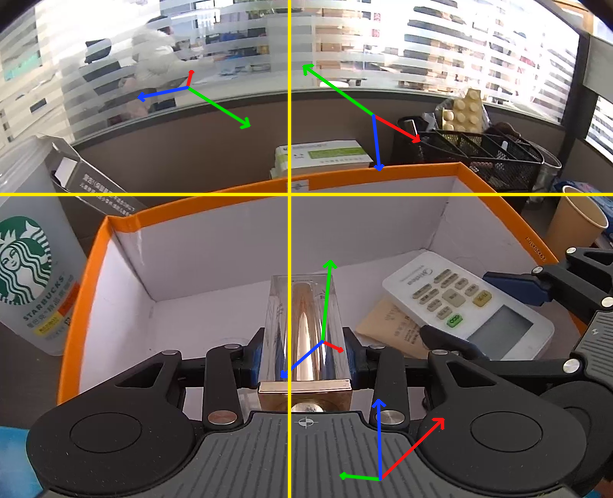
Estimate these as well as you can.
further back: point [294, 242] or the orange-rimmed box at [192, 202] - Point [294, 242].
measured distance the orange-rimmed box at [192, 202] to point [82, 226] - 24.7 cm.
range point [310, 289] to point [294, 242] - 8.3 cm.
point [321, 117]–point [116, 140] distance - 22.7 cm.
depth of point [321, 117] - 28.0 cm.
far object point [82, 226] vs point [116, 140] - Point [82, 226].
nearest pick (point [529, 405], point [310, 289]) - Point [529, 405].
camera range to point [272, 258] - 23.2 cm.
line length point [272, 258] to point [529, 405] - 20.5 cm.
